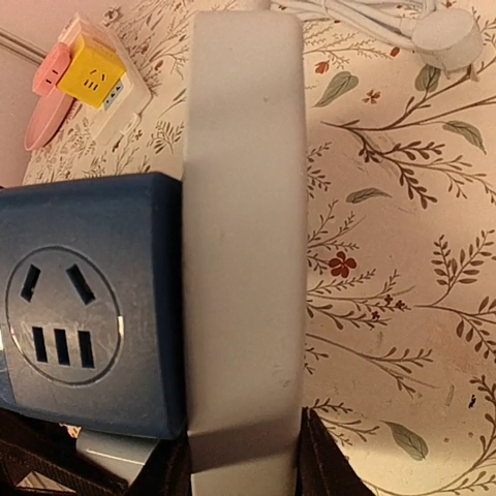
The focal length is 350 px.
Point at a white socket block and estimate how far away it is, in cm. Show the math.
Location: (245, 136)
Edges: (183, 253), (305, 253)
Size in the image = 305 − 183 = 122 px
True size ≈ 2.6 cm
Depth = focal length × true size ÷ size in the image = 350 × 2.6 ÷ 122 = 7.5 cm
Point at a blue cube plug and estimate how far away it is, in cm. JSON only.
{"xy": [70, 283], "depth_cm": 6.9}
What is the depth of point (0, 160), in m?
0.632
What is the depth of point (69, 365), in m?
0.070
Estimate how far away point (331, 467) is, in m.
0.063
